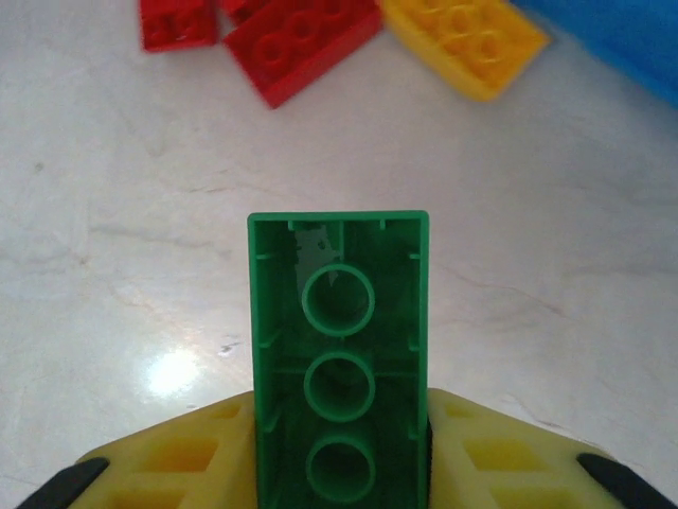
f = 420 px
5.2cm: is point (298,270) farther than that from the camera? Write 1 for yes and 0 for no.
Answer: 1
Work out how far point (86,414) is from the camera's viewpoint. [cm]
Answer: 21.8cm
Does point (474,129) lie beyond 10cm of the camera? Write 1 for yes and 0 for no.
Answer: 1
